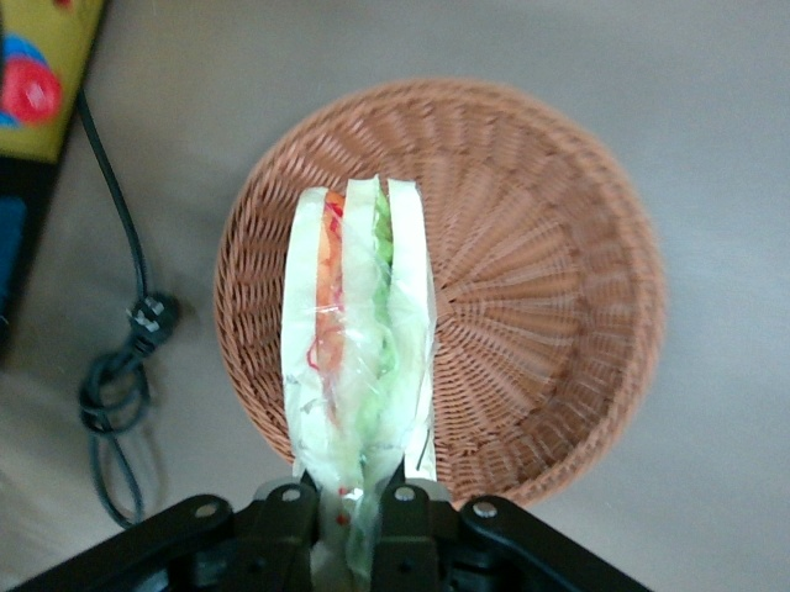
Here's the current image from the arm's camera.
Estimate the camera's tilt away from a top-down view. Roughly 13°.
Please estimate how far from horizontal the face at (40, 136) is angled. Roughly 83°.
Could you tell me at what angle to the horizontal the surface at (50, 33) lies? Roughly 88°.
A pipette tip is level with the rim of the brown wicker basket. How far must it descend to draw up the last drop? Roughly 4.3 cm.
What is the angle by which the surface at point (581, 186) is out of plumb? Roughly 27°.
